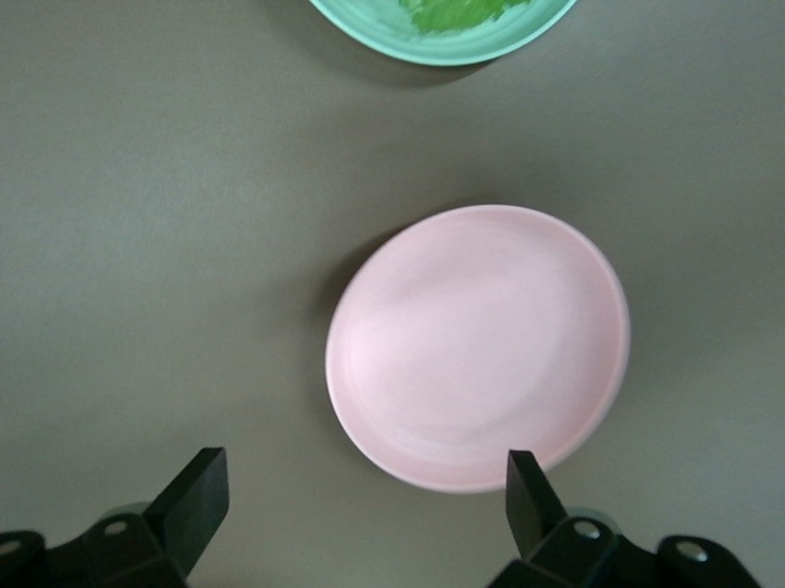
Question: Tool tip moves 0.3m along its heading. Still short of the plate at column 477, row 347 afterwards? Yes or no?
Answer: no

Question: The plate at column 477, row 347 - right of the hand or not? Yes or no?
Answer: yes

